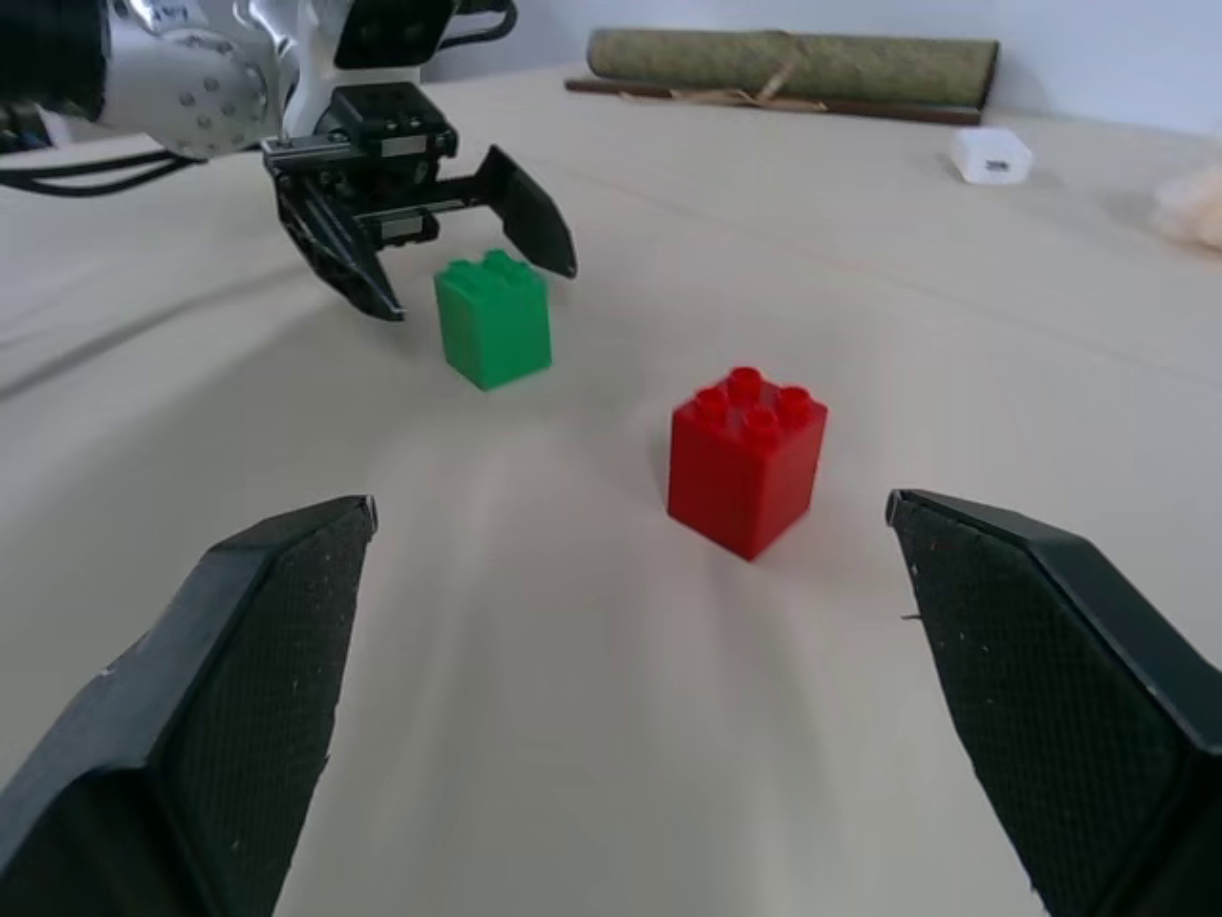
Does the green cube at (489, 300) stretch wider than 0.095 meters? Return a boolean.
False
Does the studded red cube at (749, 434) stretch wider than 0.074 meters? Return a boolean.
False
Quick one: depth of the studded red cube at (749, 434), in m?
Around 0.189 meters.
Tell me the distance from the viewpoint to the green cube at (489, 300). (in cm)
Around 26.1 centimeters.
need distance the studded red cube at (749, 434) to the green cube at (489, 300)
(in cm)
Around 11.4 centimeters.
